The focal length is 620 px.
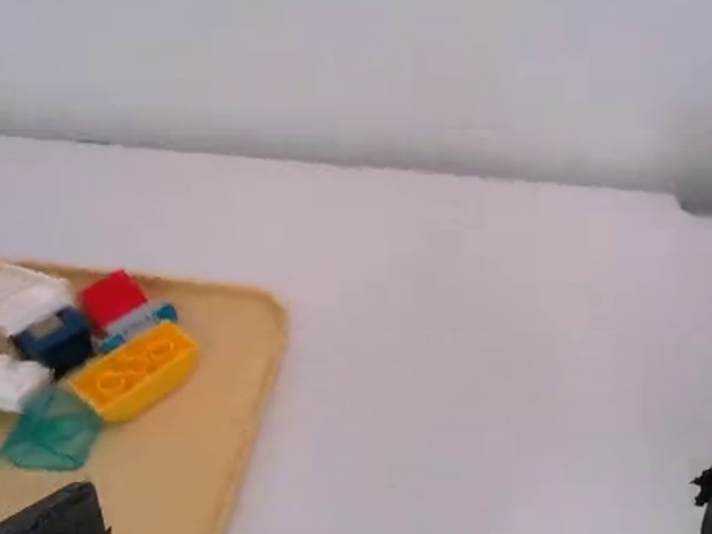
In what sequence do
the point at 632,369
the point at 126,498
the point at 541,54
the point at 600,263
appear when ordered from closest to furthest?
the point at 126,498 < the point at 632,369 < the point at 600,263 < the point at 541,54

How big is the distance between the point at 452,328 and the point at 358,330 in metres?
0.063

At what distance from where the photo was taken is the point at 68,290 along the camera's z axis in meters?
0.384

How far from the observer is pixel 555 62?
0.504 m

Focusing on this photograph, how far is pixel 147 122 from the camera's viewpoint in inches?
23.37

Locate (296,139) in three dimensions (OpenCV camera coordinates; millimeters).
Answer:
(-54, -119, 584)

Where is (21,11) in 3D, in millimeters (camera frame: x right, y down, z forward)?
(-281, -215, 543)

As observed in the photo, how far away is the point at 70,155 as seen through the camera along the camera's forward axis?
1.874 feet

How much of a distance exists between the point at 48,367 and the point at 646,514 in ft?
1.109

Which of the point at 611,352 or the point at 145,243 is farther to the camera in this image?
the point at 145,243

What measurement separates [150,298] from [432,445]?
216 mm

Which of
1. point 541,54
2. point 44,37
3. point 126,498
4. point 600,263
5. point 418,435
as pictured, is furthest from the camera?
point 44,37

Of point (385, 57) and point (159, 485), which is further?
point (385, 57)

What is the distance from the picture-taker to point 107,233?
19.12 inches

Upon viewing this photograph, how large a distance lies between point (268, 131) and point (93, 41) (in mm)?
163

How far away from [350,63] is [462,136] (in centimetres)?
11.8

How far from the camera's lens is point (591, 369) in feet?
1.253

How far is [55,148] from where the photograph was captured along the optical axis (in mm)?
580

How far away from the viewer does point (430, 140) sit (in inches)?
22.29

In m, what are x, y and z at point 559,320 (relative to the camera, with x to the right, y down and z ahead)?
(0.141, 0.037, 0.415)

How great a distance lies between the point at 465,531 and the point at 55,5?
20.44 inches

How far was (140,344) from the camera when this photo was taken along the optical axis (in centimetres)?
36.9

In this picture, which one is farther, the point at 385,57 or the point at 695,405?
the point at 385,57
